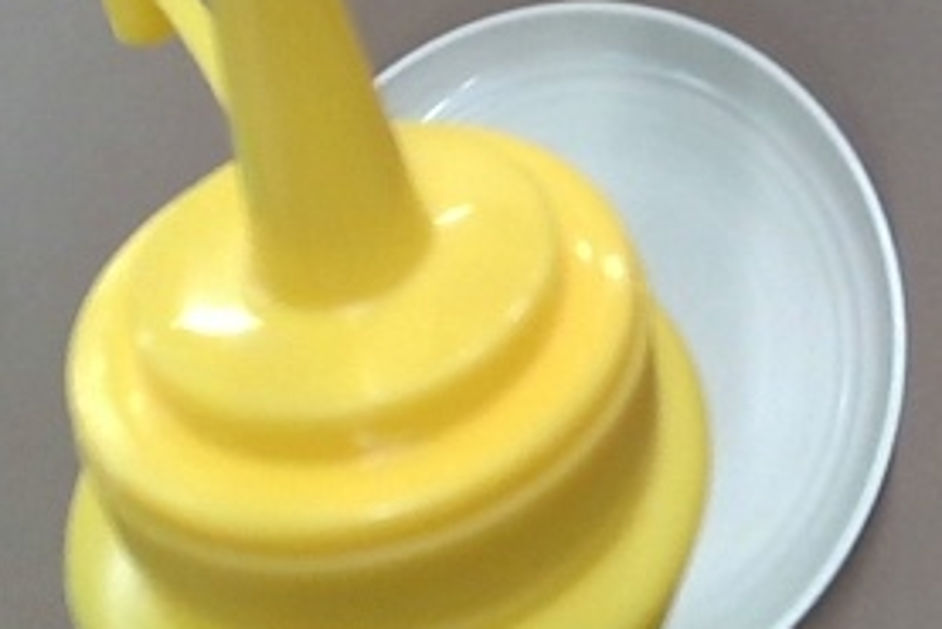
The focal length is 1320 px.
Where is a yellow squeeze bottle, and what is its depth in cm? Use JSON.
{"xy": [392, 409], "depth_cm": 8.0}
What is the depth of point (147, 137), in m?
0.460
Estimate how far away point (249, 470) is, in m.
0.082
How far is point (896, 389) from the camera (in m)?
0.326
